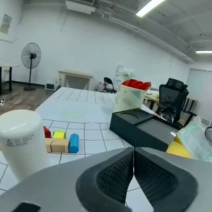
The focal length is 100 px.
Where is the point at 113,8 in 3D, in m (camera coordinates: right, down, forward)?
(0.031, -2.805, 2.184)

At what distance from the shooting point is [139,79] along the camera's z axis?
3.927 metres

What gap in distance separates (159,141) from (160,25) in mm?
4045

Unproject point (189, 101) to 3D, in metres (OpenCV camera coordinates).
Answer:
(4.098, -0.143, 3.801)

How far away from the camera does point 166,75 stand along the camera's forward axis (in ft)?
13.245

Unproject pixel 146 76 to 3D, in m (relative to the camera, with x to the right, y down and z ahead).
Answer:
(1.735, -1.271, 3.930)

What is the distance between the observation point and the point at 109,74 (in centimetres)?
371.3

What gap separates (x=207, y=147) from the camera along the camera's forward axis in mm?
130

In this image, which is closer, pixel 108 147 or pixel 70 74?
pixel 108 147

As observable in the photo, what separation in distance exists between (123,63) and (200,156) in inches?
156.00

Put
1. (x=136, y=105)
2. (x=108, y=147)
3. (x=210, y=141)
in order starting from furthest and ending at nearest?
1. (x=136, y=105)
2. (x=108, y=147)
3. (x=210, y=141)

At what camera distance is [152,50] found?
142.02 inches

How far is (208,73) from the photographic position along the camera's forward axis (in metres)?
2.971

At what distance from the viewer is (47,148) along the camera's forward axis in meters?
0.267

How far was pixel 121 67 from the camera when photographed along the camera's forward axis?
3683 millimetres

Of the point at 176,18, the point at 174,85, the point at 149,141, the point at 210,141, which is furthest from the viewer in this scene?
the point at 176,18

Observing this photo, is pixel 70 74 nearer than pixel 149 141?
No

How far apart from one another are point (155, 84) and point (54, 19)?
487.9cm

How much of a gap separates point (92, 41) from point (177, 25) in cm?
357.2

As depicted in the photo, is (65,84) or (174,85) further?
(65,84)

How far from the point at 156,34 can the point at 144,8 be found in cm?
181.0

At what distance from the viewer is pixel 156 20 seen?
281.8 centimetres

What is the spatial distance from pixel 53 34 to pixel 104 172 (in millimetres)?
4306
